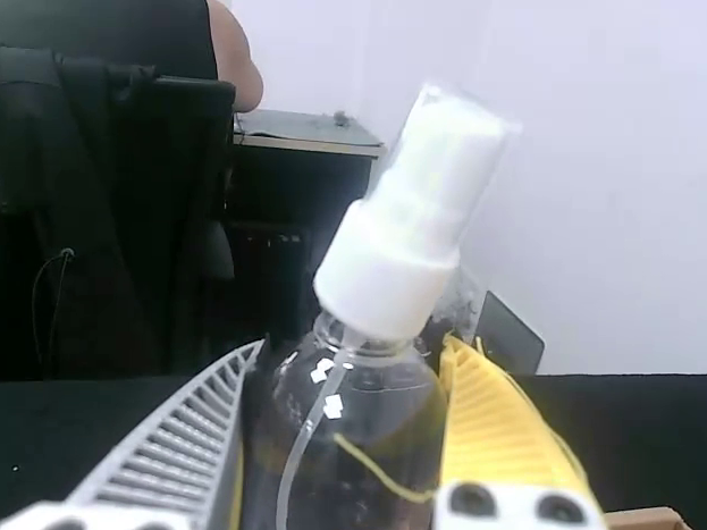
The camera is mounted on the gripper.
- Under 200 centimetres from the camera, the surface at (625,308)?
= yes
- Find the depth of the surface at (641,101). Report lengths in cm. Number only.
= 90.5
- How far is the surface at (665,244) beyond the surface at (95,436) as seen from the camera in cm? Number only.
= 57.2
- From the camera, how far is the surface at (549,178) in cm? Number only.
= 111.9
